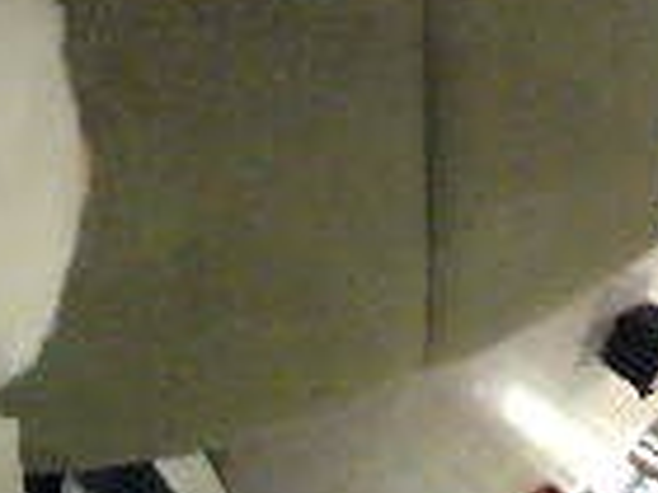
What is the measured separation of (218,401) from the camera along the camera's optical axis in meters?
0.264

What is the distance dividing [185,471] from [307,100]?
21.82 inches

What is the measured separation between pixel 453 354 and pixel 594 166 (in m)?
0.262

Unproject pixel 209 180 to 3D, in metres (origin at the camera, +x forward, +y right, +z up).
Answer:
(0.203, -0.071, 0.037)

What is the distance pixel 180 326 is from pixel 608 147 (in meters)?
0.461

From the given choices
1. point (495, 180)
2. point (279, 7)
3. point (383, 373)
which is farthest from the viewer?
point (383, 373)

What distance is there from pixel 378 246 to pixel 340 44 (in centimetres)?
14.3

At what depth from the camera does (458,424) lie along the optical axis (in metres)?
1.185

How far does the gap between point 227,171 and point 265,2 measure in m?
0.102

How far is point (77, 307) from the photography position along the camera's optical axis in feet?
0.668

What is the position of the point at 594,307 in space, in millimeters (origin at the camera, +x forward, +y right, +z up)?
(1286, 1148, -319)

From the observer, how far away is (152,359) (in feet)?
0.766

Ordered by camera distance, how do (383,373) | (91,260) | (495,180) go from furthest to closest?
1. (383,373)
2. (495,180)
3. (91,260)

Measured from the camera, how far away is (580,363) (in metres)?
1.411

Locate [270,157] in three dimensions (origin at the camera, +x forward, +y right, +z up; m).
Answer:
(0.209, -0.037, 0.053)

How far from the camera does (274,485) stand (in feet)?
3.248

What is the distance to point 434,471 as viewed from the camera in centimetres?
126.6

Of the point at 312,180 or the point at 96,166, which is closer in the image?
the point at 96,166

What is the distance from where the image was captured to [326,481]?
1.059m

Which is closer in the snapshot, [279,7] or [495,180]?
[279,7]

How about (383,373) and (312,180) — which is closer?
(312,180)

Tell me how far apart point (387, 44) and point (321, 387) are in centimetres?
26.9

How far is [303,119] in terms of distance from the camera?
206 mm
